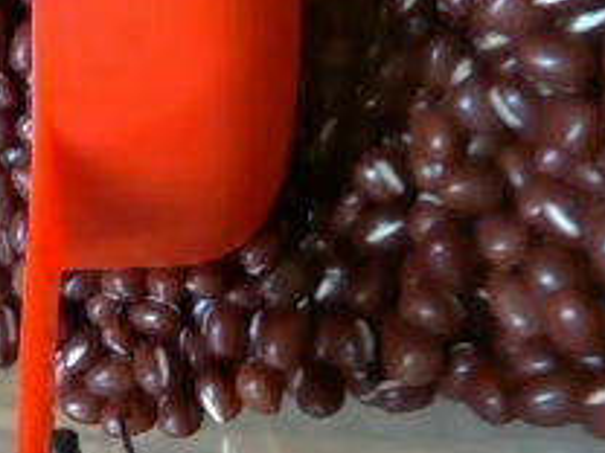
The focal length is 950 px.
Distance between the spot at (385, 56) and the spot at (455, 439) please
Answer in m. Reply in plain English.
Somewhere around 0.076 m.
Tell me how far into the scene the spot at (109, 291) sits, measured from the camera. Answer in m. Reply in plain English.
Roughly 0.126 m.
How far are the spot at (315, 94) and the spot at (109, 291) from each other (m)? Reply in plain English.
That's roughly 0.038 m.
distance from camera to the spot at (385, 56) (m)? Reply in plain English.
0.108 m.
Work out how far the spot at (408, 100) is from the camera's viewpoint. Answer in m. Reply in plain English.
I'd estimate 0.108 m.
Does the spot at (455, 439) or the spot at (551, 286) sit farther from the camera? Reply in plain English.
I'd go with the spot at (455, 439).
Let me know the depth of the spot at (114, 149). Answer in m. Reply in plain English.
About 0.098 m from the camera.
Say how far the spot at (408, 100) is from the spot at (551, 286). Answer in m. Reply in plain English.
It comes to 0.024 m.
